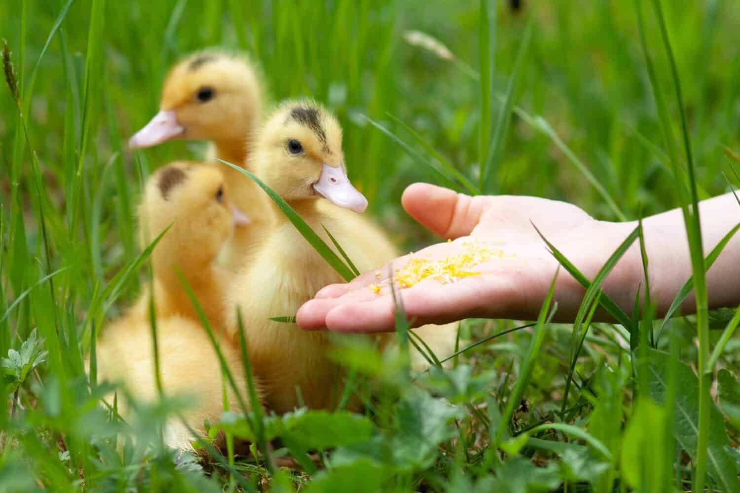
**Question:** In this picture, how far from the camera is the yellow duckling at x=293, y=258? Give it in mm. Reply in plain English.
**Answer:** The estimated depth of the yellow duckling at x=293, y=258 from the camera is 474 millimeters.

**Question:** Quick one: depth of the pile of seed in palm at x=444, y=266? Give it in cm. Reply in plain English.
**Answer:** The range from the camera to the pile of seed in palm at x=444, y=266 is 45.0 centimeters.

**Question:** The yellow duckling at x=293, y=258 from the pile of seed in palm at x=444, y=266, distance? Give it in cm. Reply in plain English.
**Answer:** A straight line from the yellow duckling at x=293, y=258 to the pile of seed in palm at x=444, y=266 would be 6.4 centimeters long.

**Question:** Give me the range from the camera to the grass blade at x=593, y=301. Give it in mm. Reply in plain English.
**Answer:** From the viewpoint of this photo, the grass blade at x=593, y=301 is 432 millimeters away.

